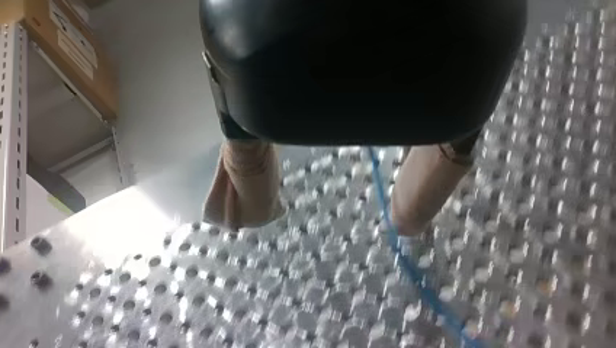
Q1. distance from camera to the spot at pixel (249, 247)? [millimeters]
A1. It's roughly 263 mm from the lens.

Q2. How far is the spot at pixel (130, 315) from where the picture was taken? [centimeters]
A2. Roughly 25.6 cm.

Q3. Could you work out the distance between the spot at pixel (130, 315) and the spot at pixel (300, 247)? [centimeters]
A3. It's about 10.6 cm.

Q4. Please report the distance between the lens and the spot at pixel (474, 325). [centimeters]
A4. That's 20.6 cm.

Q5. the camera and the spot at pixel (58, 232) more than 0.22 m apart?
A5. Yes.

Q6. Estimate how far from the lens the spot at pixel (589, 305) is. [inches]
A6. 7.8 in, roughly.

